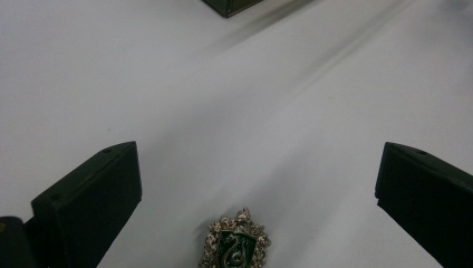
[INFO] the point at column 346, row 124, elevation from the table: 0.0 inches.
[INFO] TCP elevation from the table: 1.9 inches.
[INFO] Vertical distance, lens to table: 5.9 inches.
